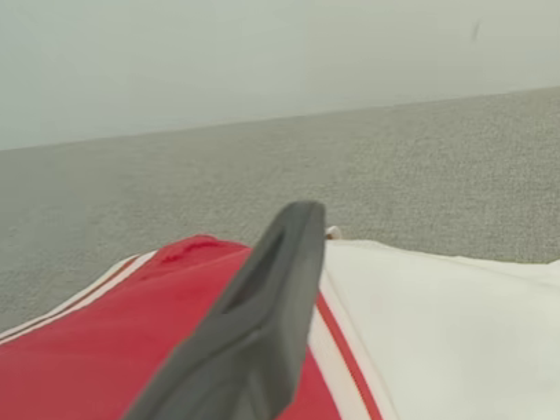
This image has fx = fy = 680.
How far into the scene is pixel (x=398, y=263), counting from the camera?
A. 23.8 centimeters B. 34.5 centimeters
A. 23.8 centimeters
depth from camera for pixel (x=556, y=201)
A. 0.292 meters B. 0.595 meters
A. 0.292 meters
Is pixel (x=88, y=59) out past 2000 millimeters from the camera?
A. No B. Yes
A. No
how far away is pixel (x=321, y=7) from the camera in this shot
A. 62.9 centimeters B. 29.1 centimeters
A. 62.9 centimeters
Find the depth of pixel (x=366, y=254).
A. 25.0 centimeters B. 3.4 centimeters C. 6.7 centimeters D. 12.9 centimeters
A. 25.0 centimeters
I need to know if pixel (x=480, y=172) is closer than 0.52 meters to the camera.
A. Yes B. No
A. Yes
